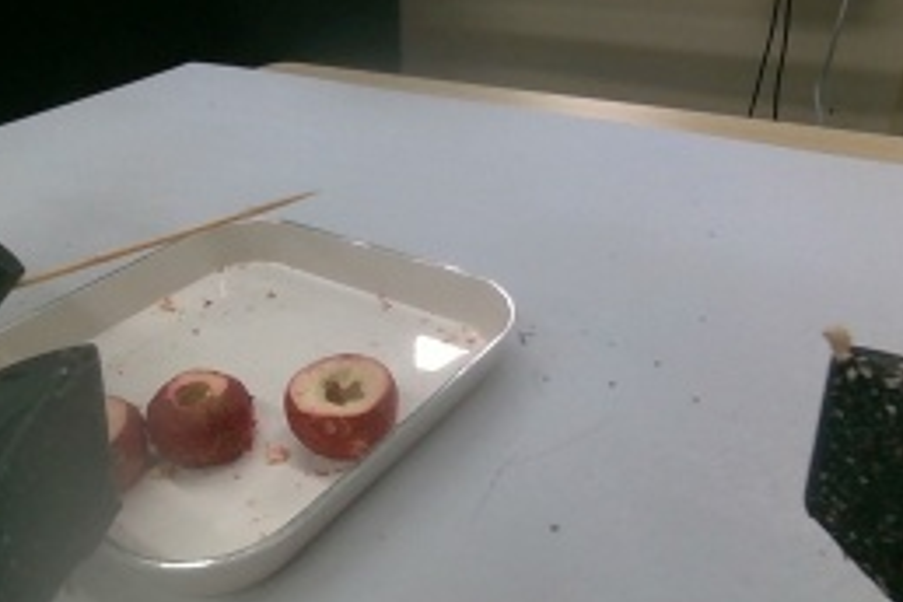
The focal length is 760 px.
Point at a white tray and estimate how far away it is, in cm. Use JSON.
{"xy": [267, 295], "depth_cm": 29.9}
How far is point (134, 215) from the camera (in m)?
0.390
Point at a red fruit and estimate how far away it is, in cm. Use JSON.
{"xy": [341, 390], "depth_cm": 22.1}
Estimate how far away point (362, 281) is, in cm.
29.6
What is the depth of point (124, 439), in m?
0.210
